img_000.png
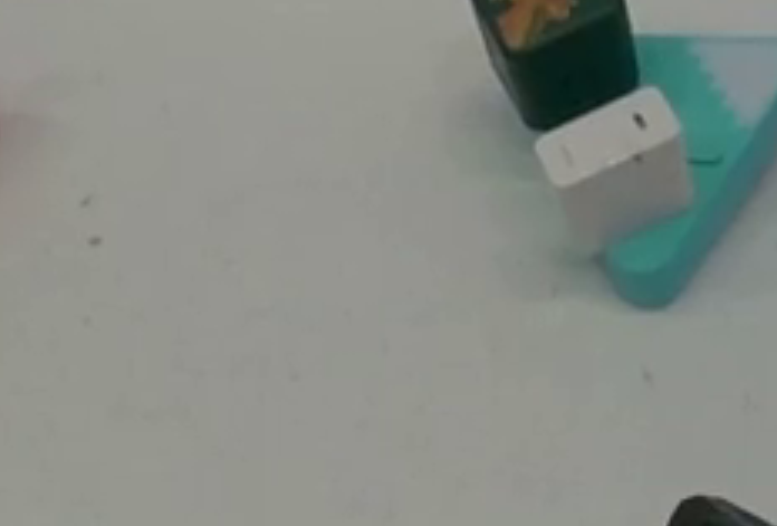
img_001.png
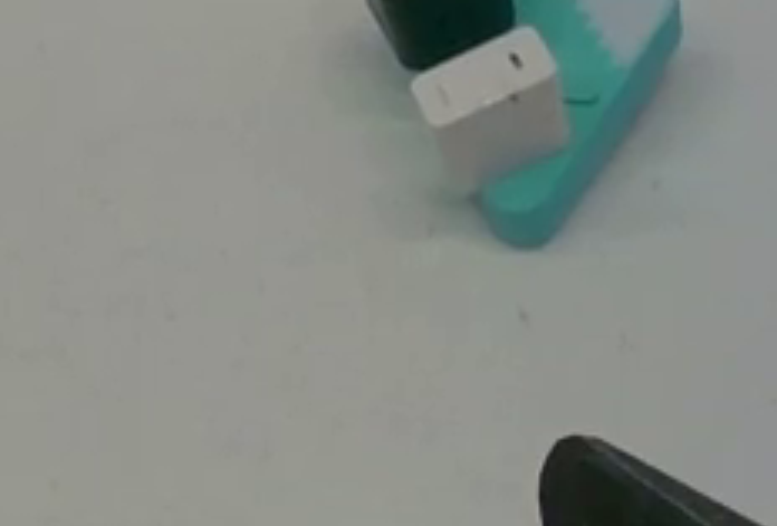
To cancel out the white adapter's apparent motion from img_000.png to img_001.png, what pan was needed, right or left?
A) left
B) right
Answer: A)
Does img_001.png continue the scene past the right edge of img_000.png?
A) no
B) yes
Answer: B)
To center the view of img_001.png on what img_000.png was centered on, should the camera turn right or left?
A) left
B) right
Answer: A)
